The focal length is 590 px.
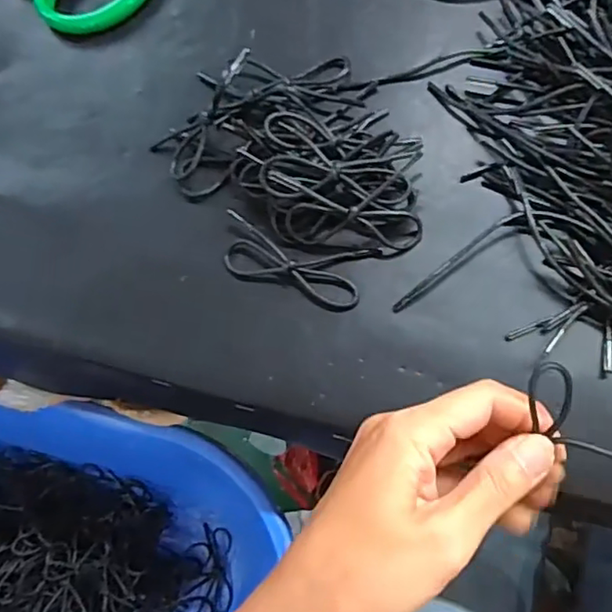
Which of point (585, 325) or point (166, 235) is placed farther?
point (166, 235)

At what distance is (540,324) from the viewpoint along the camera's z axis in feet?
0.918

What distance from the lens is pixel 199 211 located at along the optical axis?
1.088 ft

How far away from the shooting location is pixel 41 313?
0.342 meters

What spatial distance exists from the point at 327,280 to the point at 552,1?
0.630 ft

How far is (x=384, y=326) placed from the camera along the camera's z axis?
29.3cm

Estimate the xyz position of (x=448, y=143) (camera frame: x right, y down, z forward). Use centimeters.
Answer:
(7.9, -8.7, 31.3)

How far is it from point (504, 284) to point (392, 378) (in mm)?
75

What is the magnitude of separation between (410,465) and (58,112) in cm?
28.9

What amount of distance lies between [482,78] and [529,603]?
35.6cm

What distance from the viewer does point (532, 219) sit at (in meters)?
0.280

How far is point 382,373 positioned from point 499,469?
0.089 m

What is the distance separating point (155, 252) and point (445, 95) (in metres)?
0.180

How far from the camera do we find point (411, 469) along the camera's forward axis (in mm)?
205

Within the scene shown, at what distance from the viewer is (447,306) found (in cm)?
28.9

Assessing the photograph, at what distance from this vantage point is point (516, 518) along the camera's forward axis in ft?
0.772

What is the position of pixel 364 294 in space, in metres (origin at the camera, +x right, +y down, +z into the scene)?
(0.032, -0.005, 0.299)

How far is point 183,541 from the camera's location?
541mm

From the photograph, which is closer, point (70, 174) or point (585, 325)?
point (585, 325)

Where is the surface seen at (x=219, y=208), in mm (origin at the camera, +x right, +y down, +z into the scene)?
(-45, -52, 329)
